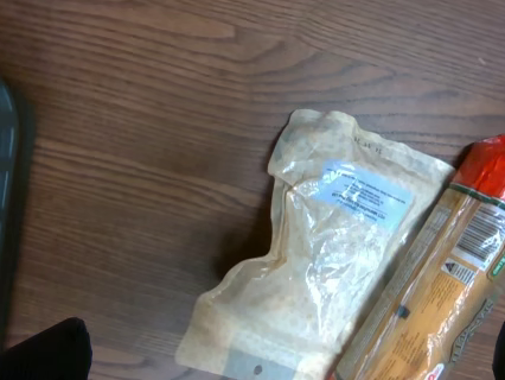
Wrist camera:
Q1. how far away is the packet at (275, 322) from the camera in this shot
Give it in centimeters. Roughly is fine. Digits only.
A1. 29

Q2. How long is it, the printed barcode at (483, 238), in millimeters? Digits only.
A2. 42

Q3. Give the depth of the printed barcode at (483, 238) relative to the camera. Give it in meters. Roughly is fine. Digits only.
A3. 0.27

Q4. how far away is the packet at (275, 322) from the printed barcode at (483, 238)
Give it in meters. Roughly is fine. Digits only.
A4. 0.16

